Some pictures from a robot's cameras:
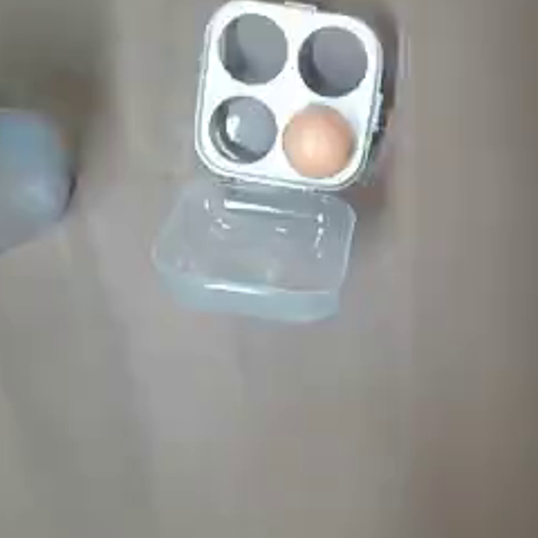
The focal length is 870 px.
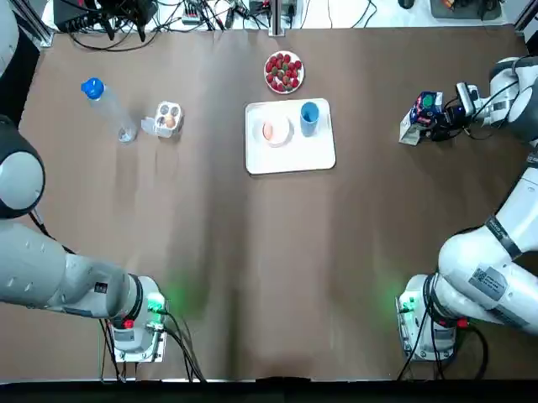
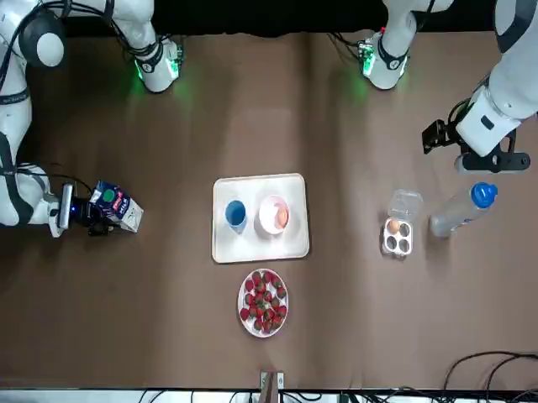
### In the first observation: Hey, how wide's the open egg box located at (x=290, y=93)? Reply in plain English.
It measures about 9.7 cm.

